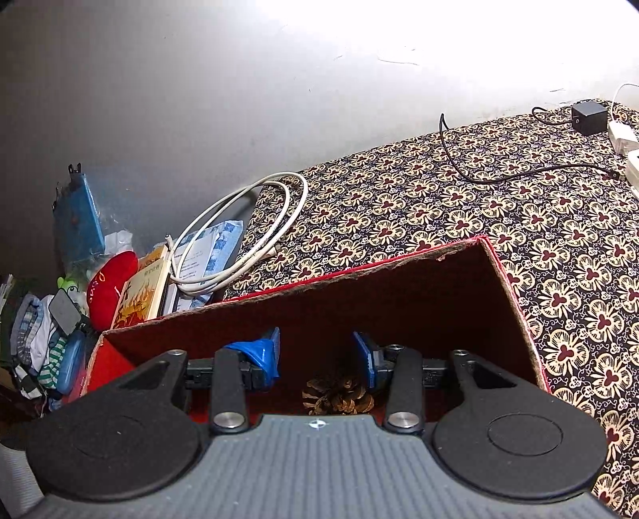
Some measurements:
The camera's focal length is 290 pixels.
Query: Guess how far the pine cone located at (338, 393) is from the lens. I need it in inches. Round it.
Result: 7 in
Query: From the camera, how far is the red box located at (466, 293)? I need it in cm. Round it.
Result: 14 cm
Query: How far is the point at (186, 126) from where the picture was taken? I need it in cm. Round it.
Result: 45 cm
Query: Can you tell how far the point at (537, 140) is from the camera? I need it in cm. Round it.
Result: 31 cm
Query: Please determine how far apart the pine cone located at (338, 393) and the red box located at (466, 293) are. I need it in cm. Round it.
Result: 10 cm
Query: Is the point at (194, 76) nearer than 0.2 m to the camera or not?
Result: No
